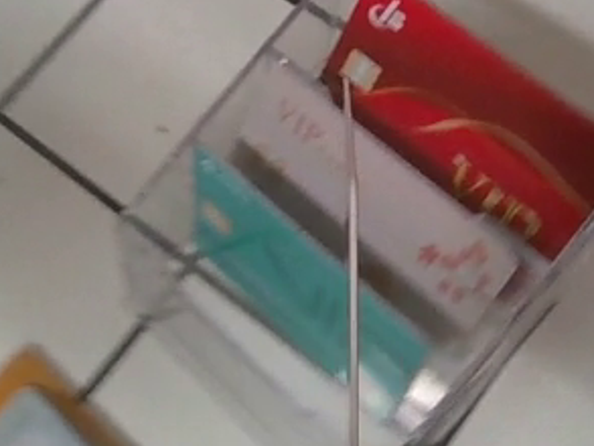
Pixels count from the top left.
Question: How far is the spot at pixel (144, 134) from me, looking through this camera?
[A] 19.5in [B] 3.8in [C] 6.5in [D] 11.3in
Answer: D

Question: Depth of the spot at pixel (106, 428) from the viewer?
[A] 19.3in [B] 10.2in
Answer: B

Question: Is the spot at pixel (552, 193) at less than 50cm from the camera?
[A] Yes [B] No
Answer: A

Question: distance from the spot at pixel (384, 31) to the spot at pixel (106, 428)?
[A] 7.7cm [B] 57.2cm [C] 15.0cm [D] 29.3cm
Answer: C

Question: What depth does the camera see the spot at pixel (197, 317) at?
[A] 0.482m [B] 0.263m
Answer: B

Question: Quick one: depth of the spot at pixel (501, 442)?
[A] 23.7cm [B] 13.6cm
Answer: A

